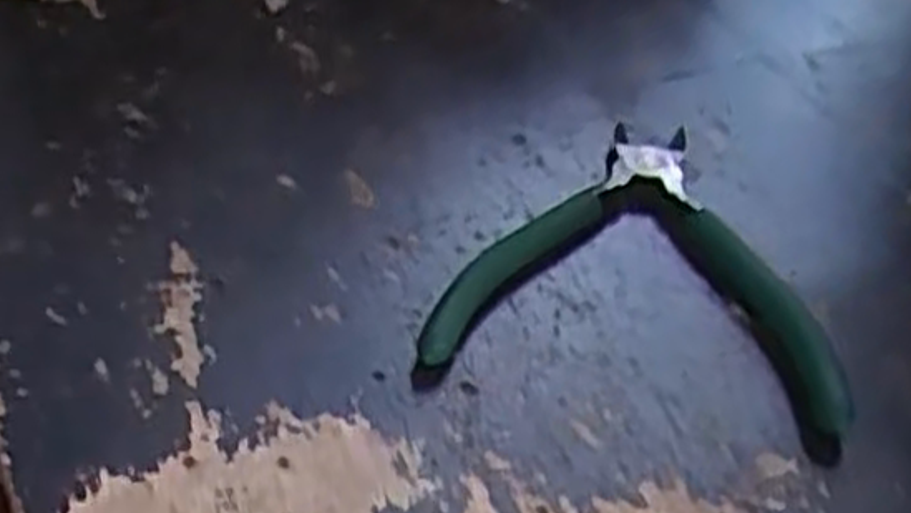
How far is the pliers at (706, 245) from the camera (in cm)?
43.4
